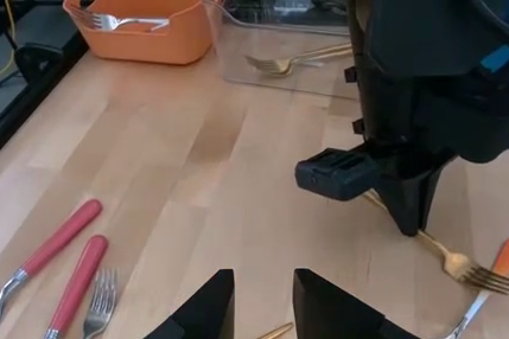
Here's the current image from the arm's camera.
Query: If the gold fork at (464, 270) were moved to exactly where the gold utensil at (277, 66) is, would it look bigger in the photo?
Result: No.
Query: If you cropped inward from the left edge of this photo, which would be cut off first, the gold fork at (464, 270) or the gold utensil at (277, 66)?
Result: The gold utensil.
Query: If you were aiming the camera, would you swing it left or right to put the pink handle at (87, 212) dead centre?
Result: Left.
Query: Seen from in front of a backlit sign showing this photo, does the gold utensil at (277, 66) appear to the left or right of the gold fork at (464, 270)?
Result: Left.
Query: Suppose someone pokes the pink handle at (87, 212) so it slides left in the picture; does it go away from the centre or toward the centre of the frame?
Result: Away from the centre.
